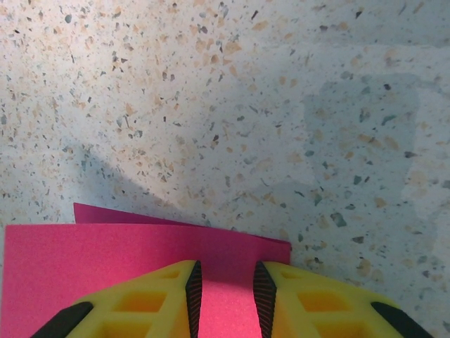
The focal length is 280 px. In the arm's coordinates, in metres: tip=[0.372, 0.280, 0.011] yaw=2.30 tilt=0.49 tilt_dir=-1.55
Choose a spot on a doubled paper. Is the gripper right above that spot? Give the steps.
Doubled paper: pixel (84, 260)
Where the gripper would land: (231, 271)
Offset right in the picture: about -0.066 m
Offset up in the picture: about -0.007 m, ignoring height (the point only appears above the landing spot because of the viewpoint)
Picture right, in the arm's axes = (cos(yaw), sin(yaw)) = (cos(2.30), sin(2.30)) = (-0.666, 0.746)
Picture up, in the arm's axes = (-sin(yaw), cos(yaw)) = (-0.746, -0.666)
Move = offset right * picture right + offset up * picture up = -0.066 * (-0.666, 0.746) + (-0.007) * (-0.746, -0.666) = (0.049, -0.045) m
Target = tip + move = (0.372, 0.280) + (0.049, -0.045) = (0.421, 0.235) m
Length of the move = sqrt(0.049^2 + (-0.045)^2) = 0.067 m
Lined up (within 0.02 m)? 0.067 >= 0.02, so no
